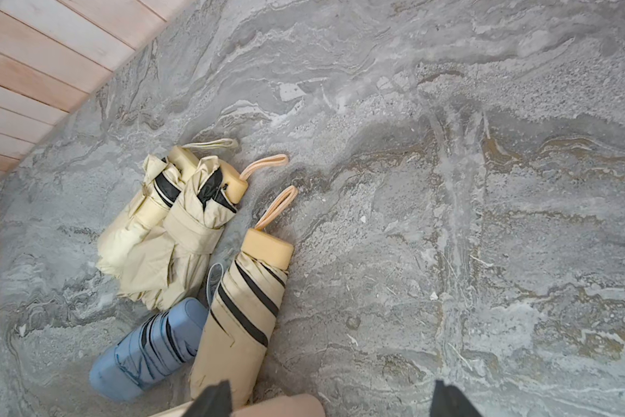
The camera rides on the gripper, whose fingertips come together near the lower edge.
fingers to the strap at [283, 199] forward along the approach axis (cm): 27.8
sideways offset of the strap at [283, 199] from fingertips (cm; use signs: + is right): -5.5
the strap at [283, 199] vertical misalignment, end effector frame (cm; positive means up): -8.5
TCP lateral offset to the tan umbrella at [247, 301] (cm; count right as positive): -8.3
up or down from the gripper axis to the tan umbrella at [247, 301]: down
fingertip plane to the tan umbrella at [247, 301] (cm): 20.2
